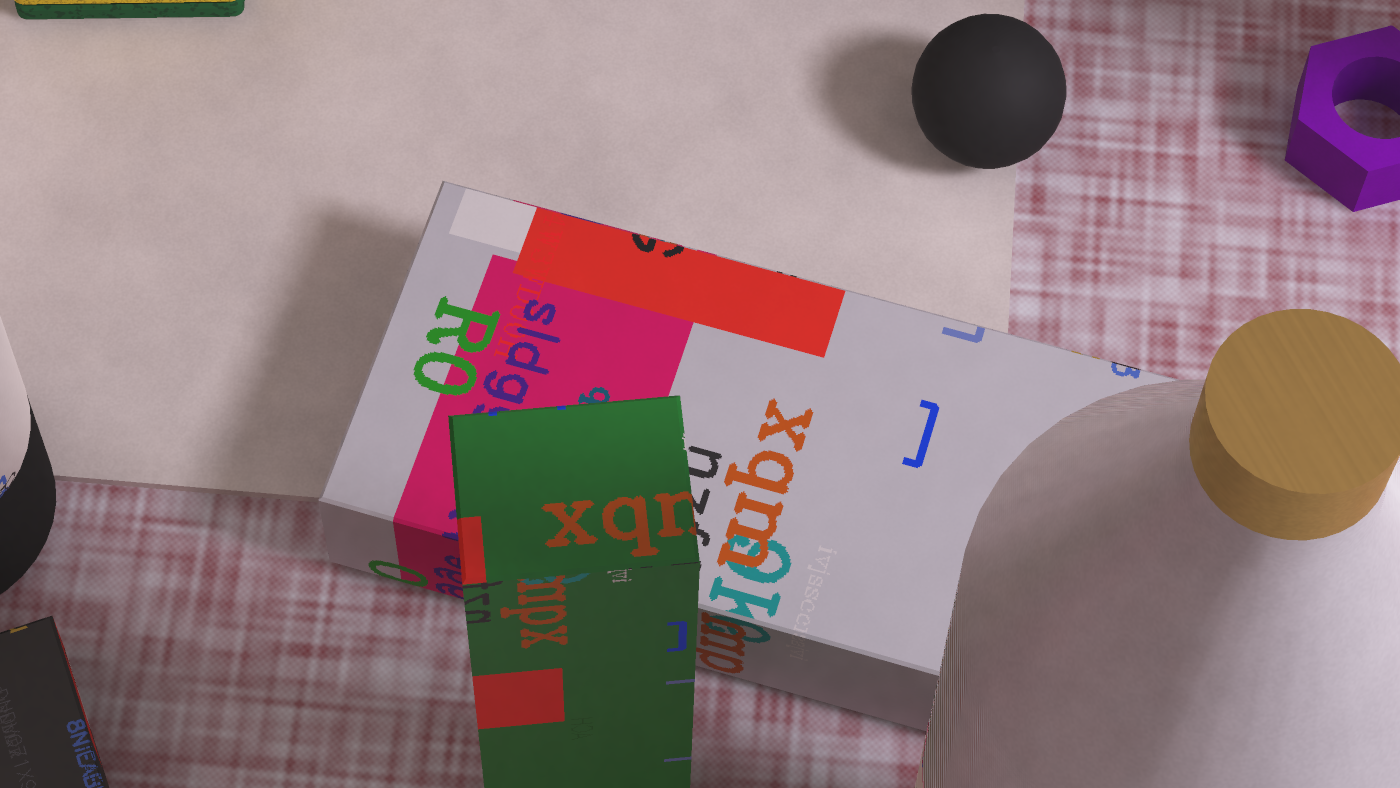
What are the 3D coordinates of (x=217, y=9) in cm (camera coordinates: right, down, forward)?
(-12.4, -9.9, 88.2)

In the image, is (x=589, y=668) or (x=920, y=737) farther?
(x=920, y=737)

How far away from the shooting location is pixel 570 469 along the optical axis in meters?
0.627

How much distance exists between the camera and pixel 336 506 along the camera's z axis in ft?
2.578

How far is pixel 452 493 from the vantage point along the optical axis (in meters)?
0.786

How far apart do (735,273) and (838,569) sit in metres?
0.080

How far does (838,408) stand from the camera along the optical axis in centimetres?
79.8

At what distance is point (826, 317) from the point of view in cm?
80.9

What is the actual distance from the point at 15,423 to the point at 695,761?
0.174m

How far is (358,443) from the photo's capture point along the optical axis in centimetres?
79.2

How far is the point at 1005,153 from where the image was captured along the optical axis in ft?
2.781

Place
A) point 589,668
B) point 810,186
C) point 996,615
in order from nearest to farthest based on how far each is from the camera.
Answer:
point 996,615 < point 589,668 < point 810,186

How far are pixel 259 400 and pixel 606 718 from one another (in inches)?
7.43

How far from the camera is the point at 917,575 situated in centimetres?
77.9

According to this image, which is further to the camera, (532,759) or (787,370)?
(787,370)

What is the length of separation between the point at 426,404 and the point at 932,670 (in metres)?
0.133

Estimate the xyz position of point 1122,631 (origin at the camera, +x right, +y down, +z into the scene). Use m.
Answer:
(0.065, 0.037, 0.528)
